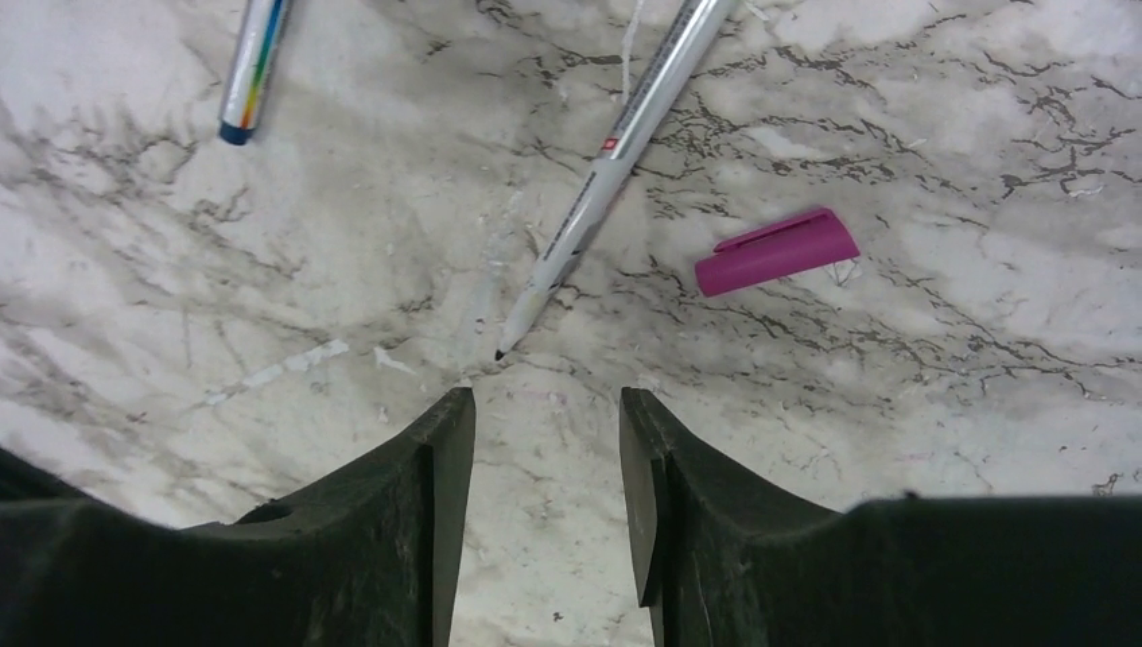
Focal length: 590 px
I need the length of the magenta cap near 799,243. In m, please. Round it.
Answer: 0.04 m.
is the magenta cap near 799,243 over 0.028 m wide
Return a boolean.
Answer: False
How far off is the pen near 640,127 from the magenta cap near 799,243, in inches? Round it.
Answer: 2 in.
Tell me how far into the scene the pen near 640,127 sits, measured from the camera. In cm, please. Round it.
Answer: 15 cm.
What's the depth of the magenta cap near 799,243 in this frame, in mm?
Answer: 153 mm.
